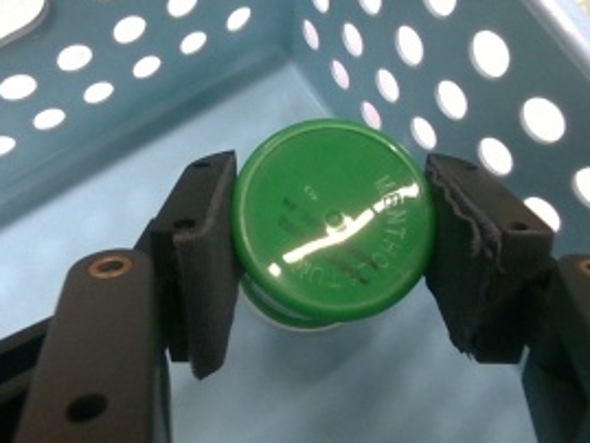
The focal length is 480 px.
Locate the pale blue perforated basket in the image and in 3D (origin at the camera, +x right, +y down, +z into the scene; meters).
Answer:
(536, 73), at (0.040, -0.025, 0.079)

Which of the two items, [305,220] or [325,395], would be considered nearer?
[305,220]

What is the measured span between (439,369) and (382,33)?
9.3cm

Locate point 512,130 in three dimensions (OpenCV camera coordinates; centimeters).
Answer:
(4.1, -1.7, 9.0)

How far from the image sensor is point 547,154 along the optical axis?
0.282 ft

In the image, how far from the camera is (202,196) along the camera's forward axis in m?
0.092

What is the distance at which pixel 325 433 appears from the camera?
13.0cm

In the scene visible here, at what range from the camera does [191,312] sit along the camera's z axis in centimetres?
8.2

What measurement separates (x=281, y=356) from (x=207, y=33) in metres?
0.093

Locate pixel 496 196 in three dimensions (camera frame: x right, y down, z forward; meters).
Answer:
(0.038, -0.005, 0.088)

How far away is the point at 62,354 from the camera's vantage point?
60mm

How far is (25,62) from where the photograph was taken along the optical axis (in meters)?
0.109

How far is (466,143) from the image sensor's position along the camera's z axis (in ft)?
0.329

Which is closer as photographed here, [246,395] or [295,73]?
[246,395]

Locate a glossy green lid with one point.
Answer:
[332,222]

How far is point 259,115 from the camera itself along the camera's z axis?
153mm

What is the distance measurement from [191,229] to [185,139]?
7.5cm

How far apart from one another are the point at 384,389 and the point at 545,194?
0.072 m

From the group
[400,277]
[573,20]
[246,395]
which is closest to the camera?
[573,20]
